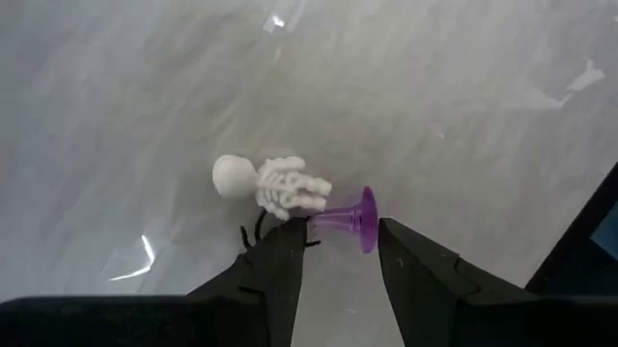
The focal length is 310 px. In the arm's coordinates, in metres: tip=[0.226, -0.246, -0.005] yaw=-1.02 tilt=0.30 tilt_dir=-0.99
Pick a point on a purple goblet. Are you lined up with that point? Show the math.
Purple goblet: pixel (350, 219)
Going straight down, the gripper lands at: (340, 230)
Gap right in the image ≈ 0.001 m
Gap up in the image ≈ 0.006 m
Image right, in the arm's axes = (cos(yaw), sin(yaw)) = (cos(-1.02), sin(-1.02)) = (0.523, -0.852)
Image up, in the arm's axes = (-sin(yaw), cos(yaw)) = (0.852, 0.523)
Move = gap right · image right + gap up · image up = 0.001 · (0.523, -0.852) + 0.006 · (0.852, 0.523) = (0.006, 0.002) m
Target = tip + move = (0.226, -0.246) + (0.006, 0.002) = (0.232, -0.244) m
Distance to move = √(0.006² + 0.002²) = 0.006 m
Lined up (within 0.02 m)? 0.006 < 0.02, so yes
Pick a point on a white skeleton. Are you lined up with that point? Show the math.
White skeleton: pixel (272, 183)
Going straight down, the gripper lands at: (340, 230)
Gap right in the image ≈ -0.024 m
Gap up in the image ≈ 0.023 m
Image right, in the arm's axes = (cos(yaw), sin(yaw)) = (cos(-1.02), sin(-1.02)) = (0.523, -0.852)
Image up, in the arm's axes = (-sin(yaw), cos(yaw)) = (0.852, 0.523)
Move = gap right · image right + gap up · image up = -0.024 · (0.523, -0.852) + 0.023 · (0.852, 0.523) = (0.007, 0.032) m
Target = tip + move = (0.226, -0.246) + (0.007, 0.032) = (0.233, -0.214) m
Distance to move = √(0.007² + 0.032²) = 0.033 m
Lined up (within 0.02 m)? 0.033 ≥ 0.02, so no
